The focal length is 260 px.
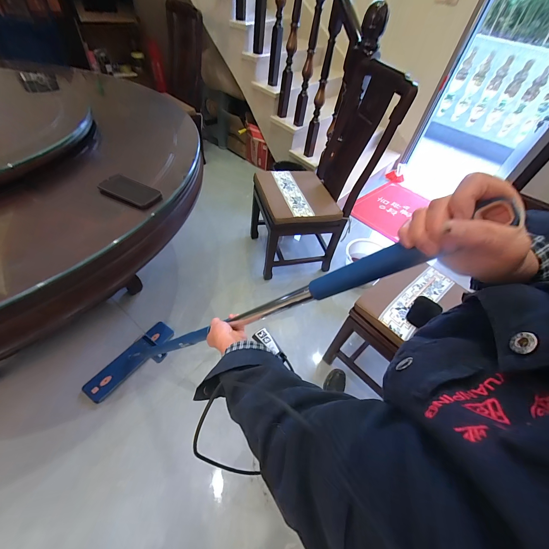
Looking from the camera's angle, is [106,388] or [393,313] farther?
[106,388]

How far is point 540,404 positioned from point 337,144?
5.645 ft

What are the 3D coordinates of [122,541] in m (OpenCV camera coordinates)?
(-0.484, 0.848, 0.835)

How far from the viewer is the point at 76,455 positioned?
3.175ft

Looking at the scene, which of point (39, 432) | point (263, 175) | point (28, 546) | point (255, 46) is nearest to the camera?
point (28, 546)

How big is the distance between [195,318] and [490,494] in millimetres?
1450

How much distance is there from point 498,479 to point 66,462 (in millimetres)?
1338

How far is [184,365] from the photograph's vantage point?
3.928 ft

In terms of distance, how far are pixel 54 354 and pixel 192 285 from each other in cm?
69.4

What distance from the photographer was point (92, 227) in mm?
711

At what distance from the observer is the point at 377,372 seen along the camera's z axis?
4.283ft

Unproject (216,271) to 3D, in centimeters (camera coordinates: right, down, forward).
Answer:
(-36.1, -1.8, 163.8)

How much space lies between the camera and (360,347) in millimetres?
1204

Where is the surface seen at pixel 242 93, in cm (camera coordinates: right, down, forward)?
(-26.6, -149.0, 216.6)

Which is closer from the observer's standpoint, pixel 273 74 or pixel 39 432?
pixel 39 432

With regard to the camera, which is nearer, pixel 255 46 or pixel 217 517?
pixel 217 517

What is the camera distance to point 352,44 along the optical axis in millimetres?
1489

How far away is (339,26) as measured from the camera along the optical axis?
5.165 feet

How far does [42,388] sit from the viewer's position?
1095 millimetres

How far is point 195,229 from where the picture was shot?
5.777ft

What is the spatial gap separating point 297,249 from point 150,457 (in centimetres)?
150.2

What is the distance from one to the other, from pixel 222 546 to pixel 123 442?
1.634ft

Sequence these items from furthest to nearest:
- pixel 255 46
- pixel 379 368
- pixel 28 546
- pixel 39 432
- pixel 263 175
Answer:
pixel 255 46, pixel 263 175, pixel 379 368, pixel 39 432, pixel 28 546
